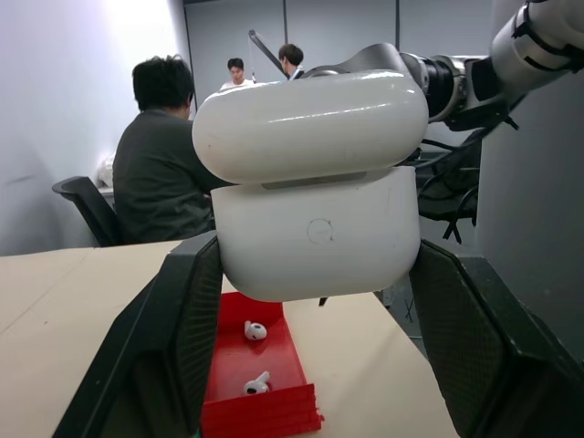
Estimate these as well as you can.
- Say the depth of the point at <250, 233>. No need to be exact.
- 9 cm
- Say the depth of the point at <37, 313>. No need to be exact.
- 49 cm
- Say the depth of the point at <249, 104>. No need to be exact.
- 8 cm
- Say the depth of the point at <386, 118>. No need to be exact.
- 8 cm
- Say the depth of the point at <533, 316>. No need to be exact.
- 6 cm
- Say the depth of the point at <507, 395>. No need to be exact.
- 6 cm
